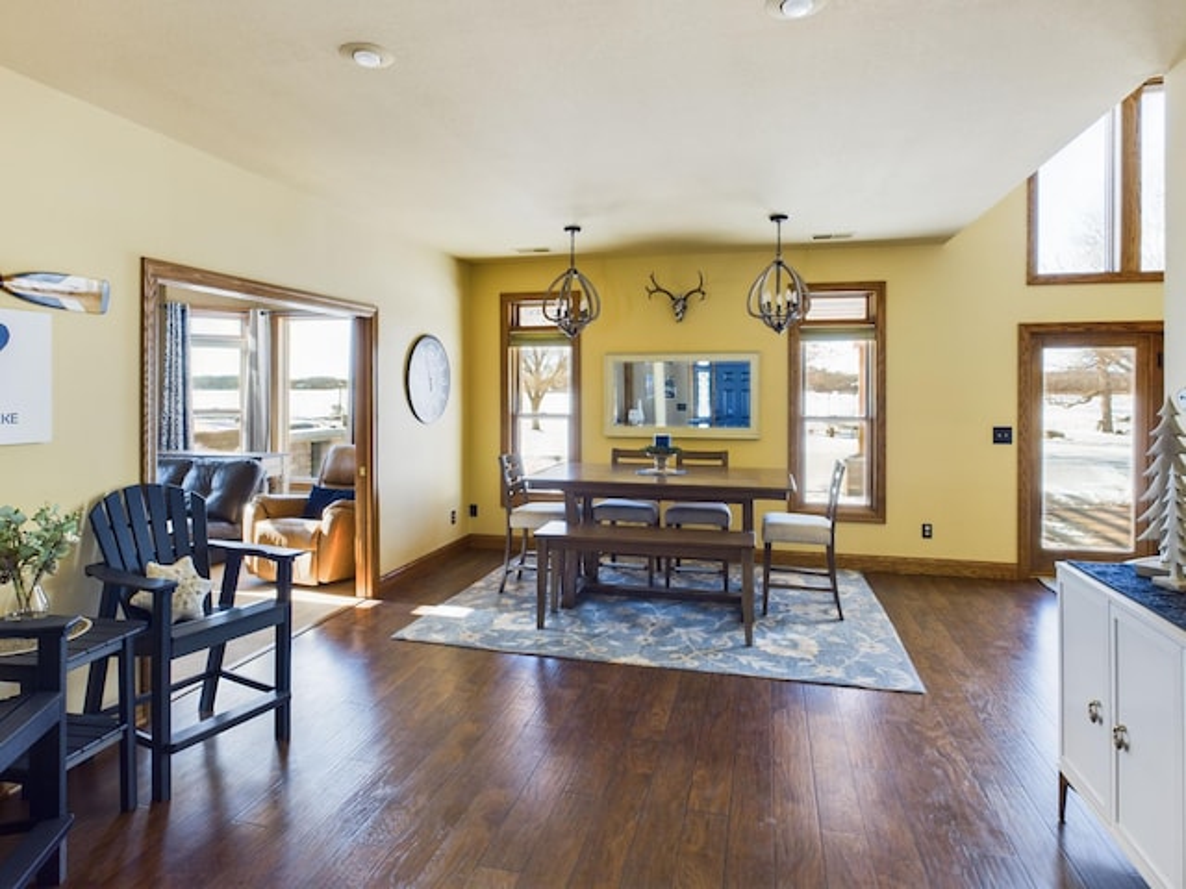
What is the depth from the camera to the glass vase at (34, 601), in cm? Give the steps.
Edge pixels: (0, 612), (49, 610)
Real size across the view ≈ 16.3 cm
Size in the image = √((49 - 0)² + (612 - 610)²) = 49 px
Focal length ≈ 720 px
Depth = focal length · real size / size in the image = 720 · 16.3 / 49 = 239.5 cm
